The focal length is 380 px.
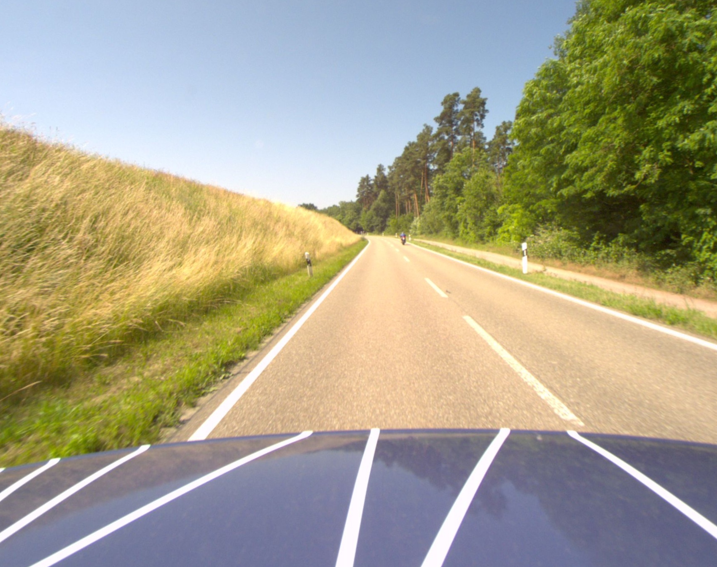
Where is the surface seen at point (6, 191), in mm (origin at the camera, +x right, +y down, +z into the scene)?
(-6775, -1811, 7603)

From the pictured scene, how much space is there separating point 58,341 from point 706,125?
1422 cm

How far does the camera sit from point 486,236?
40281 mm

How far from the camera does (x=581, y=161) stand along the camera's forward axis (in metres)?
12.2

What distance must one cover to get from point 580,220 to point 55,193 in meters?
22.7

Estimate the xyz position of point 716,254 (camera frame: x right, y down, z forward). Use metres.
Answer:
(10.98, -0.89, 11.20)

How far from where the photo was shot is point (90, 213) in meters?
9.53

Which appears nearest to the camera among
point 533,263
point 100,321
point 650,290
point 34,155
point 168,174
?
point 100,321

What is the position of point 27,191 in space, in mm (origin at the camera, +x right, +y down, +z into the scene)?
(-6295, -1771, 7473)

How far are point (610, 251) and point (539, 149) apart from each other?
18.4 ft

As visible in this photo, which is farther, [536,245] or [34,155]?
[536,245]

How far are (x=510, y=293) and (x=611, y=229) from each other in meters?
11.8

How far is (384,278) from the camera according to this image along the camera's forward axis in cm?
1417

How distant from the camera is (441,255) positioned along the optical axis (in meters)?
25.5

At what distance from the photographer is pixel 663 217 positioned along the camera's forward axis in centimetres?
1256

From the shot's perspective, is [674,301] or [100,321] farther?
[674,301]

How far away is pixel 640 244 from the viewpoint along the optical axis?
1542 cm

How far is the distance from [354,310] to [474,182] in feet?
118

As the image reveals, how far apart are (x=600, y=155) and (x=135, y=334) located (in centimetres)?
1327

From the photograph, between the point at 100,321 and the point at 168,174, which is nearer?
the point at 100,321

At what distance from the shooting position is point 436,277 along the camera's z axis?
14.0 metres

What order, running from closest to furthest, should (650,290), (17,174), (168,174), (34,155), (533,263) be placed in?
1. (17,174)
2. (34,155)
3. (650,290)
4. (168,174)
5. (533,263)

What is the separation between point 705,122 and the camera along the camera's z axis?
9.09m
